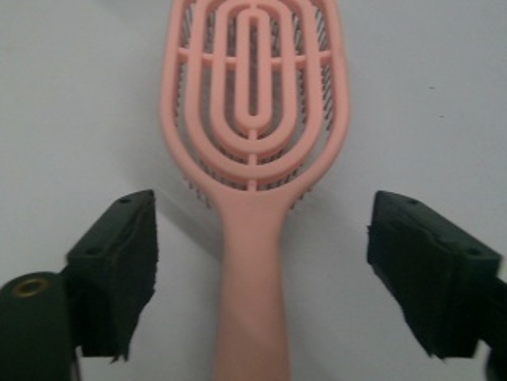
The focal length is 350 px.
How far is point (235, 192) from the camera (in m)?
0.121
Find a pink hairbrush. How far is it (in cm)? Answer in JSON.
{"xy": [254, 105], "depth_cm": 13.6}
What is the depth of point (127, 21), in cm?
18.6
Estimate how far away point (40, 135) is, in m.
0.156
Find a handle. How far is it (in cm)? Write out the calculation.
Location: (252, 340)
Opposite edges: (221, 293), (281, 293)
Apparent size = 281 - 221 = 60 px
Real size ≈ 1.9 cm
Distance from the camera = focal length * real size / apparent size = 350 * 1.9 / 60 = 11.1 cm
